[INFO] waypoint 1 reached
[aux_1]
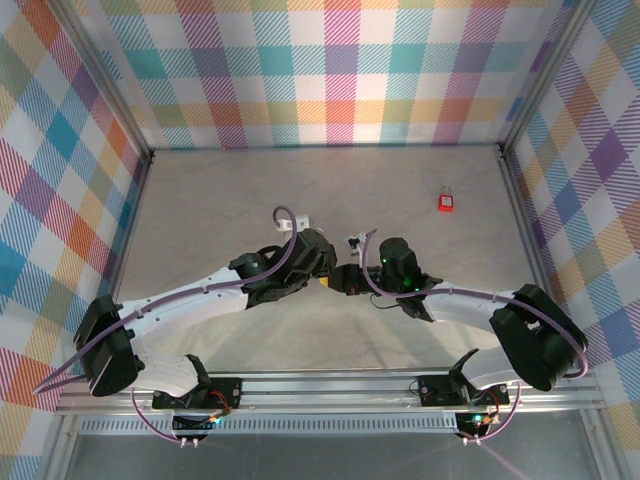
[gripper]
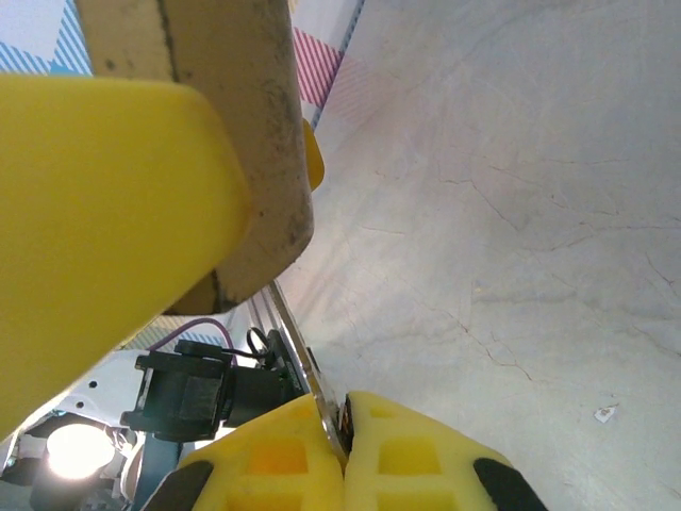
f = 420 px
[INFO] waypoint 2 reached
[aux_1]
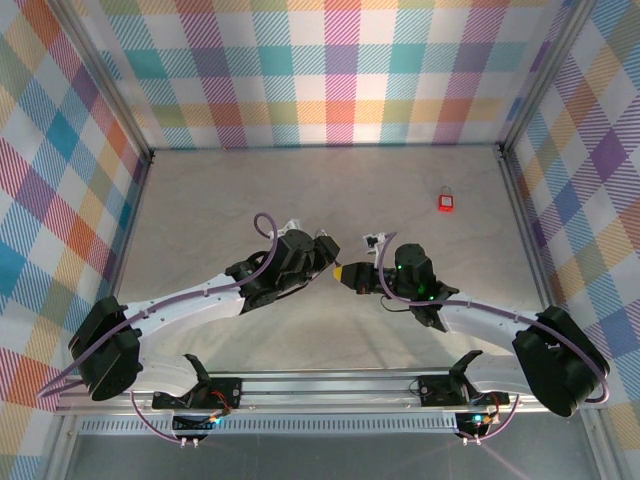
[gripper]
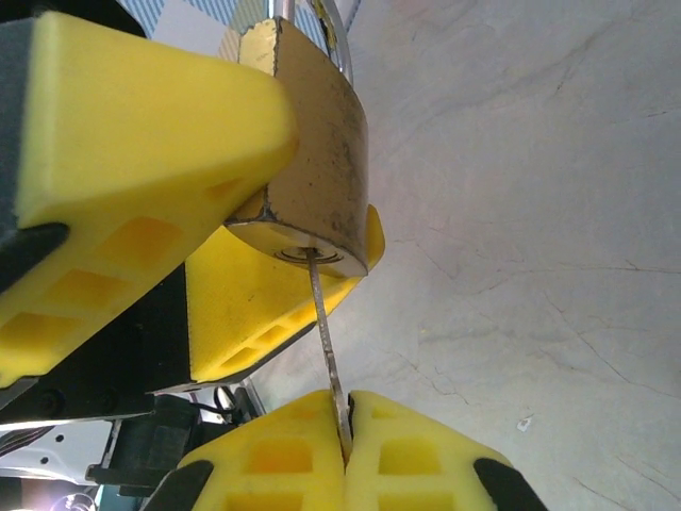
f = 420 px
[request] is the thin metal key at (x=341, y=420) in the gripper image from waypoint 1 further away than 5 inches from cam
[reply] No.
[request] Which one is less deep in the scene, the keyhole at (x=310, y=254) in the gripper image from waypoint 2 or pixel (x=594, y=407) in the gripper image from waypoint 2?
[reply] The keyhole at (x=310, y=254) in the gripper image from waypoint 2.
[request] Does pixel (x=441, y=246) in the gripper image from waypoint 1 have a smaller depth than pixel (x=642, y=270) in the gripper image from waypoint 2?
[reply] No.
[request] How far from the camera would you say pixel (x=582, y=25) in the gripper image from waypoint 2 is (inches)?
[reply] 10.3 inches.
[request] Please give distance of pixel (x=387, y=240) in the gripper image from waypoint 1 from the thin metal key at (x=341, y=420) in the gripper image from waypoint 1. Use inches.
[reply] 11.4 inches.
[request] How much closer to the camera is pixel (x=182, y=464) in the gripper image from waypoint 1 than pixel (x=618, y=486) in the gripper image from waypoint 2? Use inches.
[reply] 4.2 inches.
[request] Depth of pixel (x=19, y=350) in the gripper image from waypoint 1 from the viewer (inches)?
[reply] 1.3 inches.
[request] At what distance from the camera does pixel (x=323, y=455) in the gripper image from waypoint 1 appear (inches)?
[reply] 2.6 inches.
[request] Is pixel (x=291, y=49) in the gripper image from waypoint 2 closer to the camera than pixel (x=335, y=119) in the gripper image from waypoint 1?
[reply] Yes.
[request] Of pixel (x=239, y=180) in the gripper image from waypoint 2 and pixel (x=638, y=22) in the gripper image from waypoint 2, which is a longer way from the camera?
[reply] Pixel (x=638, y=22) in the gripper image from waypoint 2.
